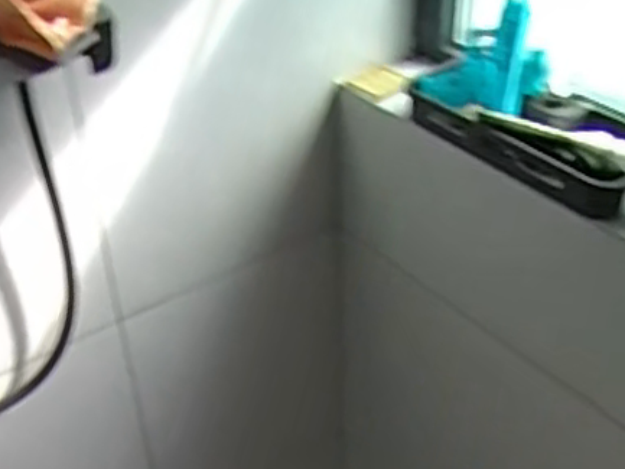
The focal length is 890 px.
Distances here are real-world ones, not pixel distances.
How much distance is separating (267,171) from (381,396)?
0.365 meters

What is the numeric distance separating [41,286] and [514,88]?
0.535m

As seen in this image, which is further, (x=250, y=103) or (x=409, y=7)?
(x=250, y=103)

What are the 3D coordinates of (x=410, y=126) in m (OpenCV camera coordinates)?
(0.107, -0.119, 1.010)

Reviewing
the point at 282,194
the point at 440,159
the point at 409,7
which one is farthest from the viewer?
the point at 282,194

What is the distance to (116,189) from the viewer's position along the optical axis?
4.711 feet

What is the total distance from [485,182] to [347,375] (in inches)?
19.30

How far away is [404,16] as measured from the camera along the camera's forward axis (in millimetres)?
1148

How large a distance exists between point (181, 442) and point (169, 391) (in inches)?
4.35

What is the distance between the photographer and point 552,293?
0.922 m

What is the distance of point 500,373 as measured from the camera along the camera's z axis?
1.072m

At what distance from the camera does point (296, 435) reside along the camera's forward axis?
1.451 m

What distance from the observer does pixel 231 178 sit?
4.471ft

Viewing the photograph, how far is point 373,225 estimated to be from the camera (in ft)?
3.782

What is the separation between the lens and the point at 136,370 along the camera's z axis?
1.176m

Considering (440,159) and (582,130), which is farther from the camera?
(440,159)

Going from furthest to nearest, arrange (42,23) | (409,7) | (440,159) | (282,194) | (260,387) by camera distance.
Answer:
(260,387) → (282,194) → (409,7) → (440,159) → (42,23)

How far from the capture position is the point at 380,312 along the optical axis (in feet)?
3.969

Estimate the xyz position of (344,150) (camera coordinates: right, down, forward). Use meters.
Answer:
(0.039, -0.105, 1.142)

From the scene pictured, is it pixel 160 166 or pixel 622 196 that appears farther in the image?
pixel 160 166

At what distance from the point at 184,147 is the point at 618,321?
0.746m

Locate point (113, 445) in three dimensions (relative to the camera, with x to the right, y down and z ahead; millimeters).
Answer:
(-285, 302, 1250)

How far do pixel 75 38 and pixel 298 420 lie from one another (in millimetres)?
850
